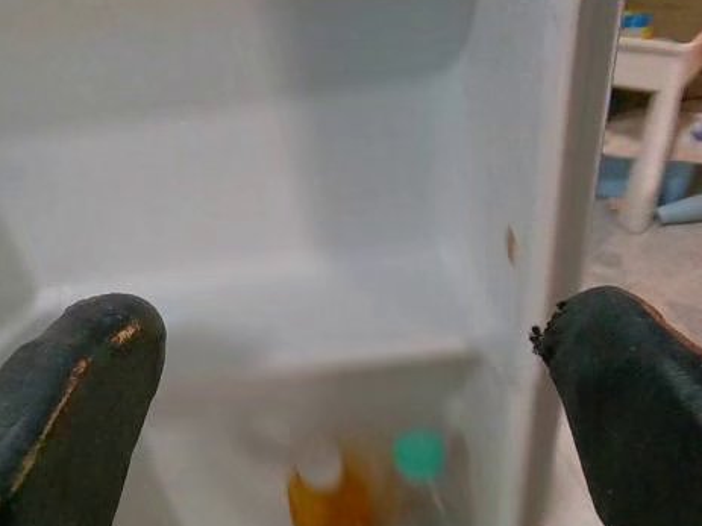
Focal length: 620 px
### the depth at the green cap seen at (419, 455) in m?
Roughly 0.344m

### distance from camera to the surface at (413, 340) in m?
Roughly 0.280m

### At what distance from the camera does the surface at (334, 476) appear in m?
Roughly 0.373m

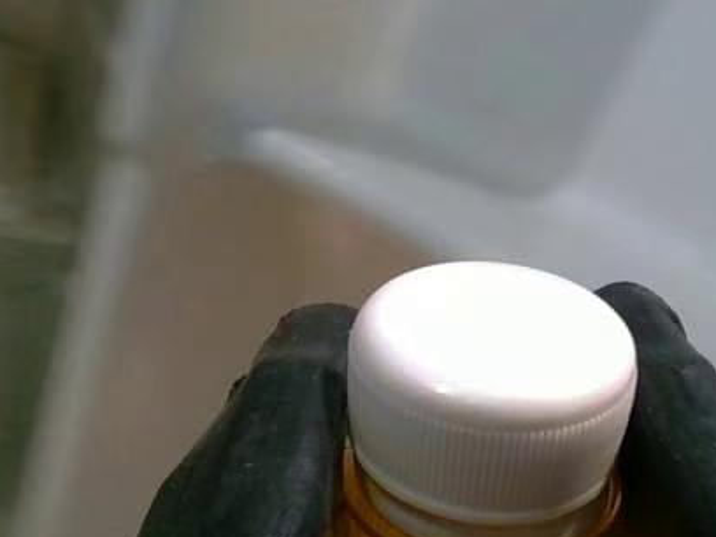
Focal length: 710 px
### the depth at the white cap seen at (492, 357) in m?
Roughly 0.063m

### distance from camera to the surface at (690, 360) in m?
Roughly 0.068m

### At what distance from the camera does the surface at (204, 448) appear in m?
Roughly 0.065m

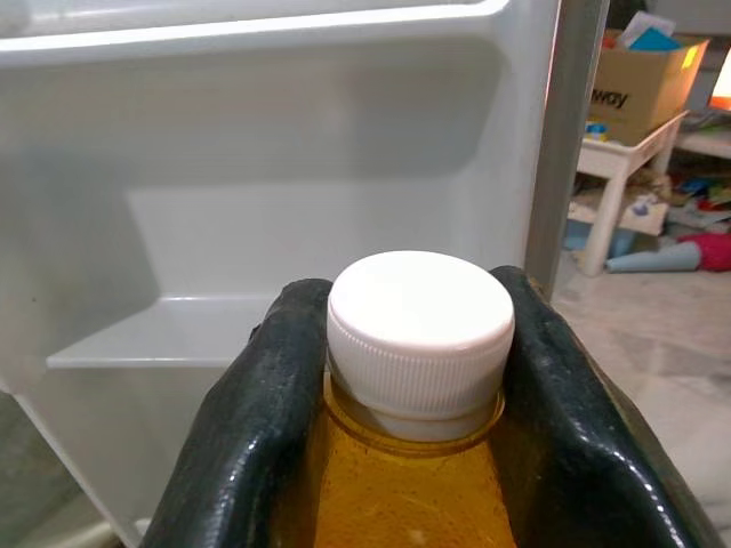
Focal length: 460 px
### the depth at the surface at (441, 192) in m?
Roughly 0.284m

### distance from camera to the surface at (257, 361) in m?
Roughly 0.065m

### At what distance from the camera does the door shelf seen at (173, 337) appear in m?
Roughly 0.334m

